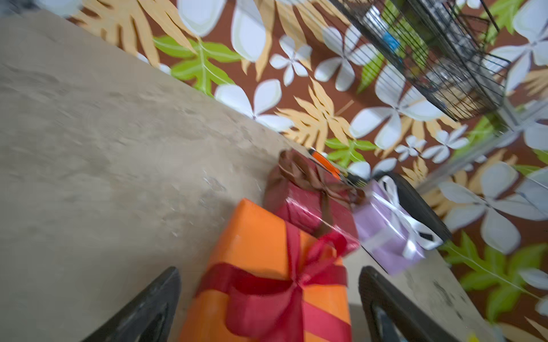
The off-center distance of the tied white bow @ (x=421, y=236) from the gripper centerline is 29cm to the right.
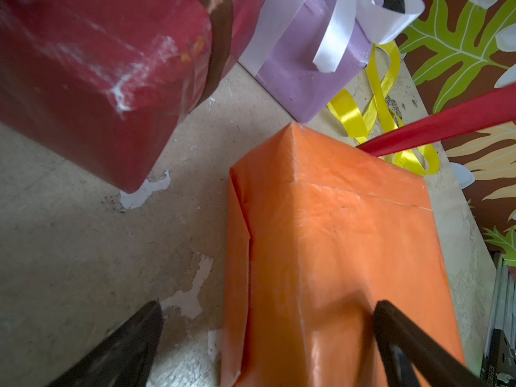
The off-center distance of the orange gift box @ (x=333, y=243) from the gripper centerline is 3cm to the right.
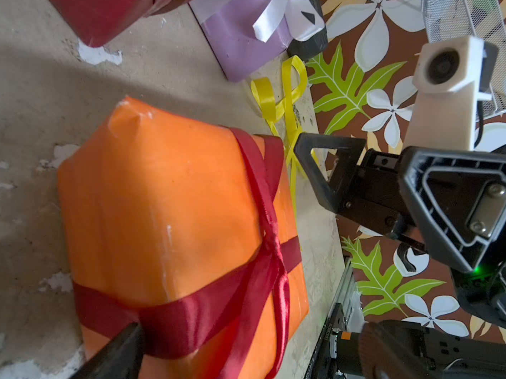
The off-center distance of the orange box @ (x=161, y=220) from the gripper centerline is 4cm to the left.
